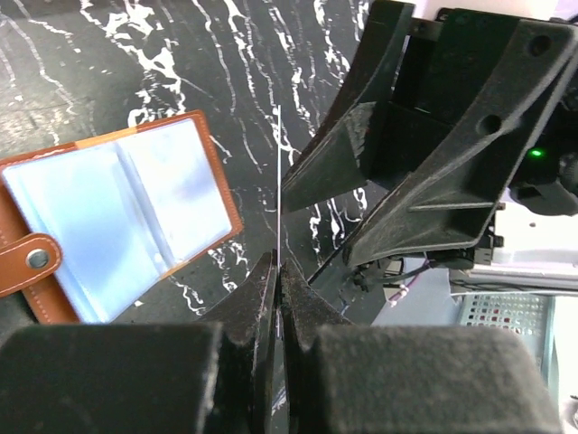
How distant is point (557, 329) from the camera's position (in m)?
0.698

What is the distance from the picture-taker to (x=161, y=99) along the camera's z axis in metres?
0.257

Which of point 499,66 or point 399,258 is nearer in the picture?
point 499,66

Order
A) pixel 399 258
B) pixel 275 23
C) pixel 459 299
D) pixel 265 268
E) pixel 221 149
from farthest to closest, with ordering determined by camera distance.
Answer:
pixel 459 299 → pixel 399 258 → pixel 275 23 → pixel 221 149 → pixel 265 268

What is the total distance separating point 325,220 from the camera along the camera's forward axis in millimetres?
413

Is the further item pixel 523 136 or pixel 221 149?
pixel 221 149

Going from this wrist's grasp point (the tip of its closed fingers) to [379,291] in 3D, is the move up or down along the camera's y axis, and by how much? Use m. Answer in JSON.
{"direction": "down", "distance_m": 0.085}

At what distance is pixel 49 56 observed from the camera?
0.203m

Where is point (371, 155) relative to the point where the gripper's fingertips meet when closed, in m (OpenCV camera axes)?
(0.055, -0.057, 0.062)

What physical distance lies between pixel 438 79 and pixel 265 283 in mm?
142

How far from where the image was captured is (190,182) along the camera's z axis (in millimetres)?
262

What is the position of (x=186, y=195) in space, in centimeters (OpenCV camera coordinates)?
(-7.0, -1.7, 25.9)

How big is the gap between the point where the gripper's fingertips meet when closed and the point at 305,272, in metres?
0.236

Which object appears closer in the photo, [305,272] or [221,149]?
[221,149]

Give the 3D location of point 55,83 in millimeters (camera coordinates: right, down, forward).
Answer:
(-133, -80, 205)

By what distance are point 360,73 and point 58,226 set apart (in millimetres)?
175

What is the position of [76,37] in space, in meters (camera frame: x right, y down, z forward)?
(-0.127, -0.112, 0.215)

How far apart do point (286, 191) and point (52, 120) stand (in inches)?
5.73

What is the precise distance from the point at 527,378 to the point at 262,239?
0.999 ft

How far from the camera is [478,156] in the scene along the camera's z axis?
16.3 centimetres

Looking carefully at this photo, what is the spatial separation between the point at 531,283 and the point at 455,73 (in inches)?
27.50

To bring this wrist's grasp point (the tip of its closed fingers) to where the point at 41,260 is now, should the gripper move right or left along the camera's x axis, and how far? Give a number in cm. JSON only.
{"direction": "left", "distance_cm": 11.5}

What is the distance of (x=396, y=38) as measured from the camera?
173mm

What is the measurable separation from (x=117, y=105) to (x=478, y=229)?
22.9 cm

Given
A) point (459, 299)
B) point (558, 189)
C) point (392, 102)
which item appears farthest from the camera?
point (459, 299)

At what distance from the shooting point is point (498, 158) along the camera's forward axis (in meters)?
0.160

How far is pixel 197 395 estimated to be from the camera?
31 mm
